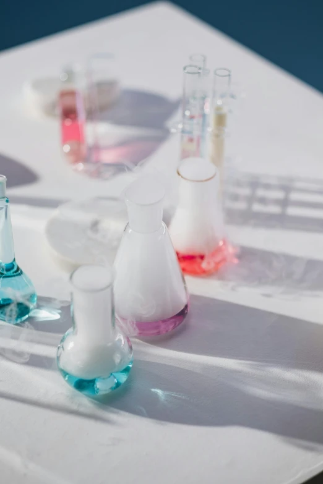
**Question:** Tell me the actual length of the small blue glass bottle at <94, 336>.
**Answer:** 112 mm

**Question:** Does the small blue glass bottle at <94, 336> have a width larger than 20 mm?
**Answer:** Yes

**Question:** 30 mm of clearance, enough for the test tube at <219, 117>?
**Answer:** Yes

**Question:** Range to the small blue glass bottle at <94, 336>?
**Answer:** 850 mm

**Question:** The test tube at <219, 117> is how far from the camera?
**Answer:** 1051 mm

